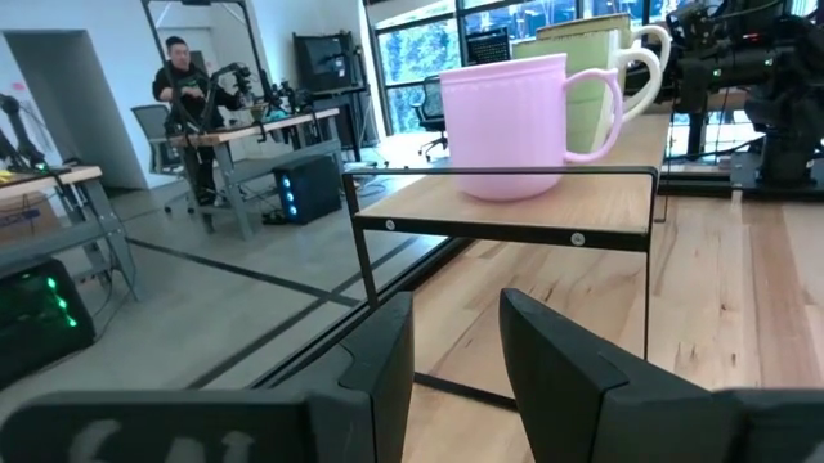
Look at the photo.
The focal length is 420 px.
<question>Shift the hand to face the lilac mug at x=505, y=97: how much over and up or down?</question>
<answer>44 millimetres to the right and 48 millimetres up, roughly.</answer>
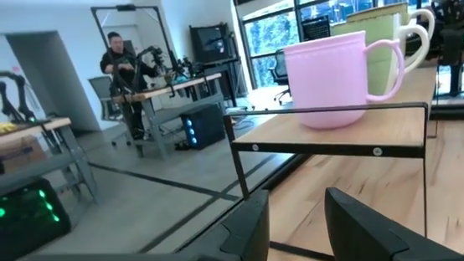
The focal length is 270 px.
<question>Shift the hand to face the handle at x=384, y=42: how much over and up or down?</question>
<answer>98 millimetres to the right and 67 millimetres up, roughly.</answer>
